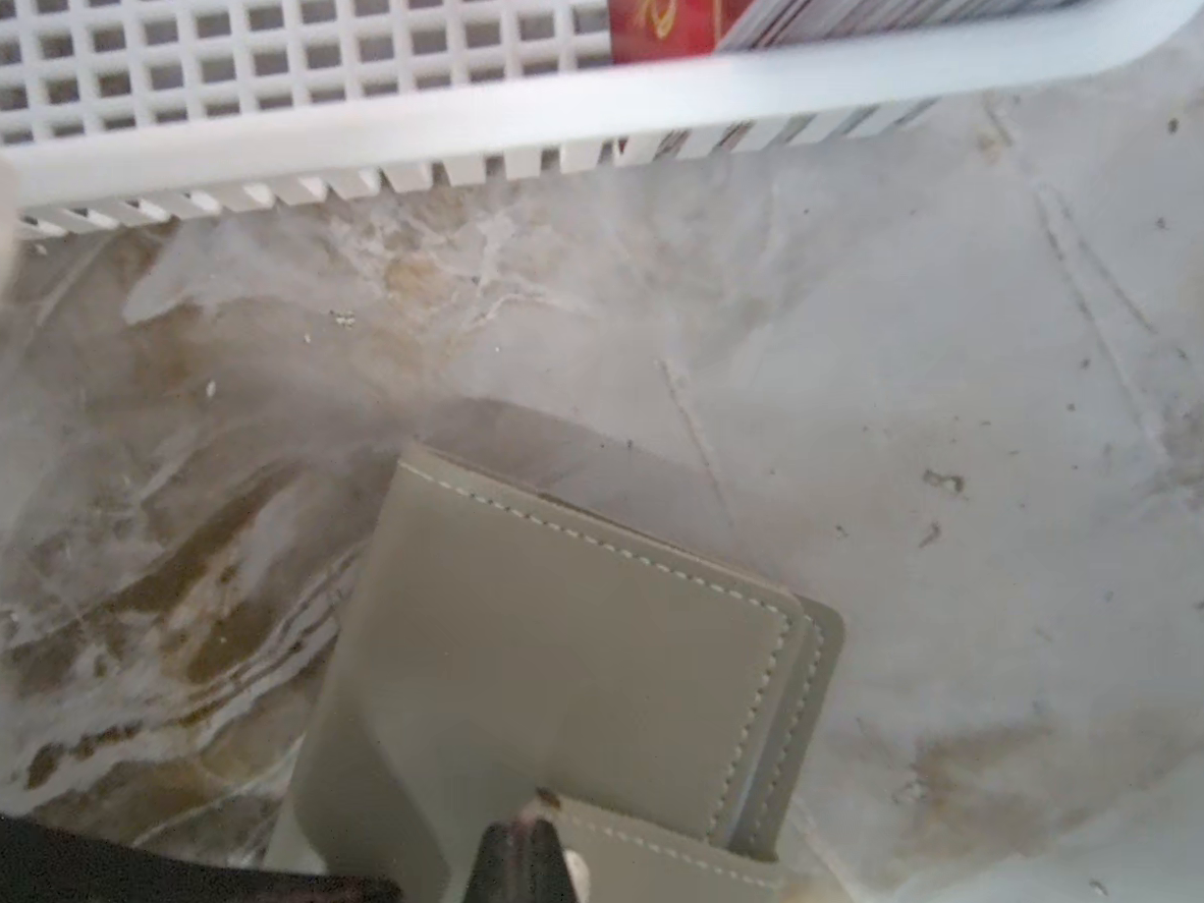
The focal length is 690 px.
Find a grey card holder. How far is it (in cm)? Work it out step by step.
Location: (558, 661)
Opposite edges: (303, 743), (775, 898)
Size in pixels = sqrt((775 - 303)^2 + (898 - 743)^2) = 497 px
True size ≈ 8.1 cm
Depth = focal length * true size / size in pixels = 690 * 8.1 / 497 = 11.2 cm
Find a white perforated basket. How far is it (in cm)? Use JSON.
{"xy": [408, 58], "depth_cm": 12.3}
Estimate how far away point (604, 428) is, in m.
0.125
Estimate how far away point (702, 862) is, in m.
0.108
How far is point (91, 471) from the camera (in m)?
0.129
